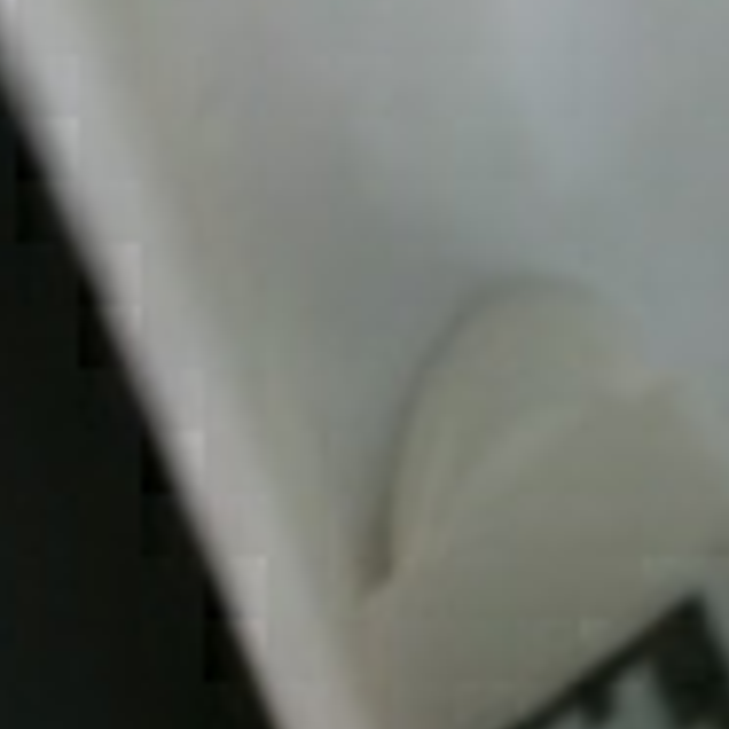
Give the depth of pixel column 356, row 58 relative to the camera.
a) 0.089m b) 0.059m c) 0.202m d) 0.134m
d
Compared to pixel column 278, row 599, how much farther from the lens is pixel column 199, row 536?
0.028m.
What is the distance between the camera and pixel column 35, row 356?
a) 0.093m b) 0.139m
b
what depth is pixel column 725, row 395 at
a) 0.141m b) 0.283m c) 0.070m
a
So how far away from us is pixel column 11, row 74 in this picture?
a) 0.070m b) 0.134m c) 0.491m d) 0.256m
b
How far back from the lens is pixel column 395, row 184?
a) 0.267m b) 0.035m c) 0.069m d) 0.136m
d
